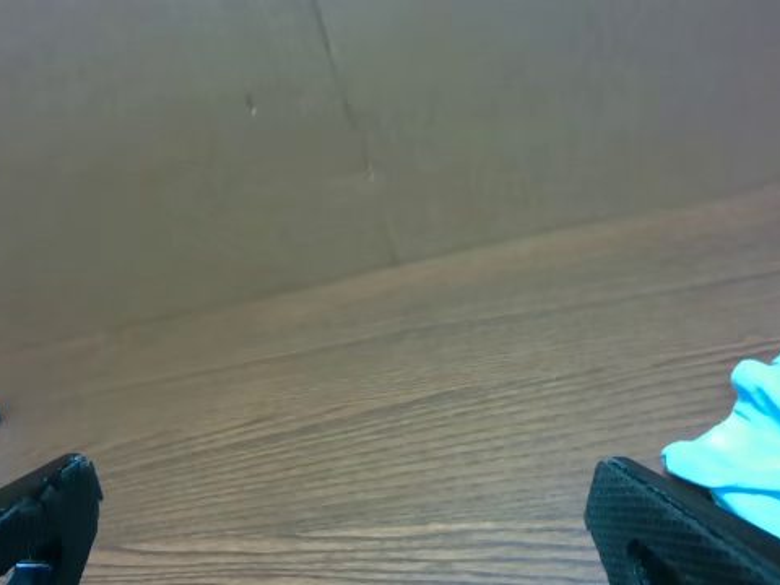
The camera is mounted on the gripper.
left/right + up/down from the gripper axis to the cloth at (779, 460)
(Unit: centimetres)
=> right 21.0 centimetres; down 10.8 centimetres
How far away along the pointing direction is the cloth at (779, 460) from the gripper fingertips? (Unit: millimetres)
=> approximately 125 millimetres
